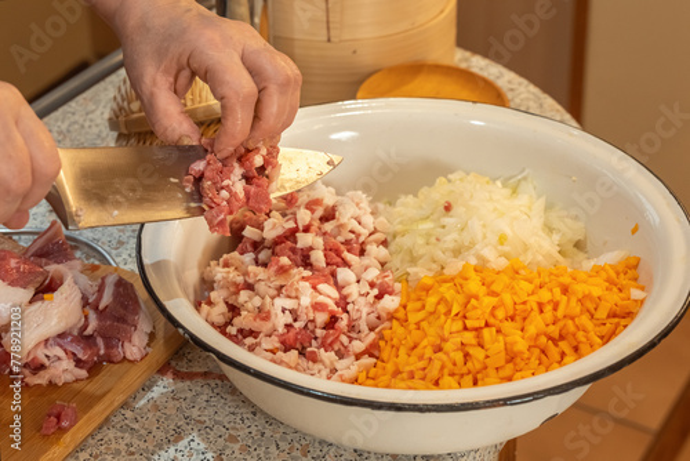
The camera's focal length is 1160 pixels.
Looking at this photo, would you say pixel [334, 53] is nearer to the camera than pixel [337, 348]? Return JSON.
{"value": false}
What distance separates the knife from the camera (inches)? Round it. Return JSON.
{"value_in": 30}
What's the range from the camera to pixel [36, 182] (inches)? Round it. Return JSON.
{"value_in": 26}
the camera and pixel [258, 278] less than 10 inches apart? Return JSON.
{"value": false}
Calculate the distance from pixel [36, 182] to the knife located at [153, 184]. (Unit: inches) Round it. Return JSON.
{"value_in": 4}
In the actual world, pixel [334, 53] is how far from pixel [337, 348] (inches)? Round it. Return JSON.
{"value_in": 14}
